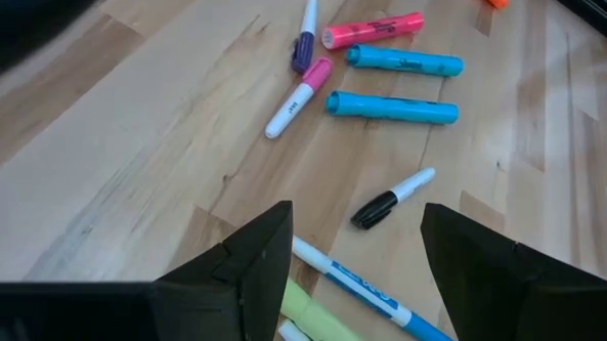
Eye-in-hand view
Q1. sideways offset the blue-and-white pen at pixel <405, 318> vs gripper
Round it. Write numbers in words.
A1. Four centimetres to the right

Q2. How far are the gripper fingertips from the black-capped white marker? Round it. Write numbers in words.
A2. Twelve centimetres

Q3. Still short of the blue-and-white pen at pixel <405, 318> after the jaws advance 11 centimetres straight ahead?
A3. No

